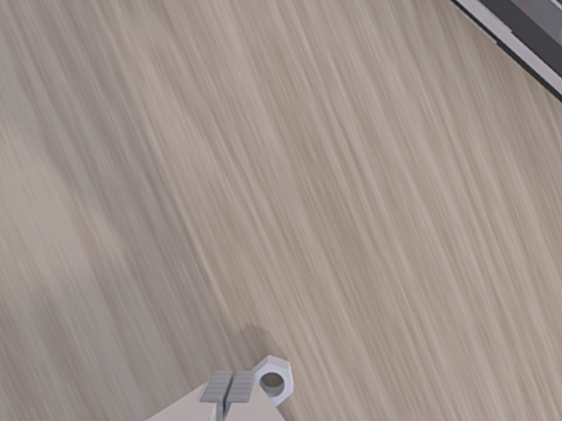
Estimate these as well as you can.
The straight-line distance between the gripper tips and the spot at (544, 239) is 11 cm.
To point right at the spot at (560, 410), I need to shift 11 cm to the right and 2 cm down.
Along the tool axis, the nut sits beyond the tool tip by 1 cm.
